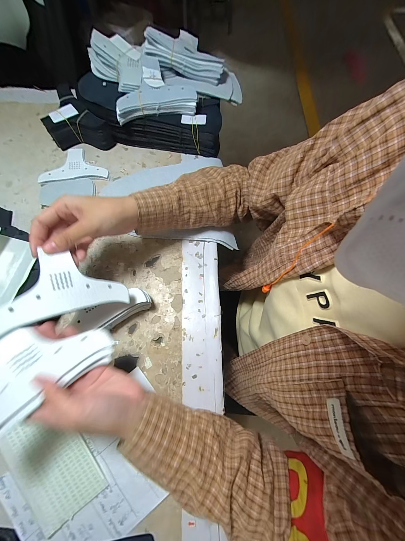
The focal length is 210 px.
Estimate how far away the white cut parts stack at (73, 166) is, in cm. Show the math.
Opposite edges: (38, 177), (109, 172)
Physical span ≈ 14.1 cm
Span in pixels = √((109 - 38)² + (177 - 172)²) = 71 px
Depth = focal length × physical span / span in pixels = 210 × 14.1 / 71 = 41.7 cm
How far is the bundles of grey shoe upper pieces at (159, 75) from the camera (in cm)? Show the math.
Opposite edges: (94, 75), (235, 75)
Physical span ≈ 26.5 cm
Span in pixels = 235 - 94 = 141 px
Depth = focal length × physical span / span in pixels = 210 × 26.5 / 141 = 39.5 cm
